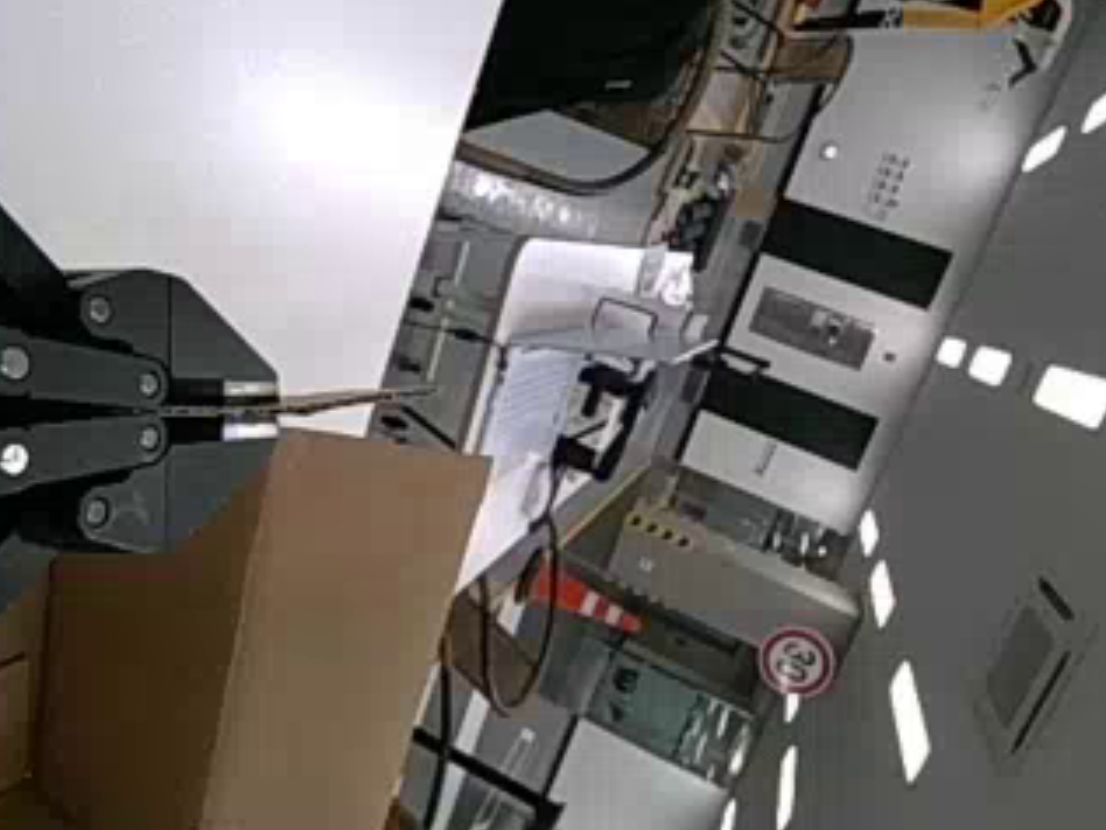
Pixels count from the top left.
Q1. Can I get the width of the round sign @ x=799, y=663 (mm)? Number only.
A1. 448

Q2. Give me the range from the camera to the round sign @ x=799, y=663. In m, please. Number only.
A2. 4.747

